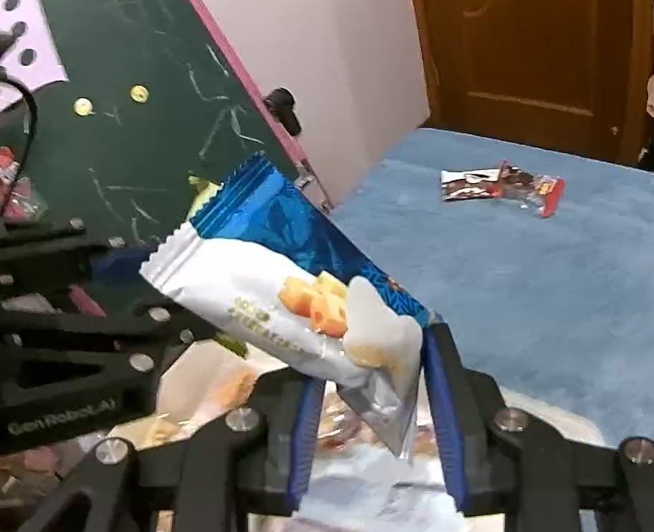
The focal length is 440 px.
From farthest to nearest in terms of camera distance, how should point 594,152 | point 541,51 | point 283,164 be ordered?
point 594,152, point 541,51, point 283,164

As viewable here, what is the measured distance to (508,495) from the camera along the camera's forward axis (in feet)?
0.206

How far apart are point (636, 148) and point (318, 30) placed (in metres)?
1.230

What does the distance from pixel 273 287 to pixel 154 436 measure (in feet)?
1.053

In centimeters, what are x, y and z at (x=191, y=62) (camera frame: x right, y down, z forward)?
(-26.1, -36.9, 72.8)

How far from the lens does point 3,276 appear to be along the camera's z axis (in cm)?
14.2

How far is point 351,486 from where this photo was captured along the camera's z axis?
0.284m

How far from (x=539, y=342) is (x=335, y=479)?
0.725 ft

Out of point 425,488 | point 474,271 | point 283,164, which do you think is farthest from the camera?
point 283,164

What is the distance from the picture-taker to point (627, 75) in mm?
1158

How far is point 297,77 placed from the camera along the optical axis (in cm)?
122.2

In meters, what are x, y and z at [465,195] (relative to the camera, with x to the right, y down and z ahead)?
(0.174, -0.087, 0.525)

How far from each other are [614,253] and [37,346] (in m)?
0.495

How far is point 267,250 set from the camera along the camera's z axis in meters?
0.092

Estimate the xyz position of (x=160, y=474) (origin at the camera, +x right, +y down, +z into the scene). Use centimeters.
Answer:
(-3.1, 3.9, 7.1)

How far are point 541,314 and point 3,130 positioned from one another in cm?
79.5

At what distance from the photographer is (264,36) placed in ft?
3.521

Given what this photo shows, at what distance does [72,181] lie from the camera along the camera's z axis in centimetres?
63.0

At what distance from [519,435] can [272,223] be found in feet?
0.217

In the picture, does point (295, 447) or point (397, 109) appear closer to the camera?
point (295, 447)

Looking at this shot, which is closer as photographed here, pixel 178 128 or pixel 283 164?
pixel 178 128

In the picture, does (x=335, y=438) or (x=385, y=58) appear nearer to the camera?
(x=335, y=438)

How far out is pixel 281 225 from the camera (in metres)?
0.096
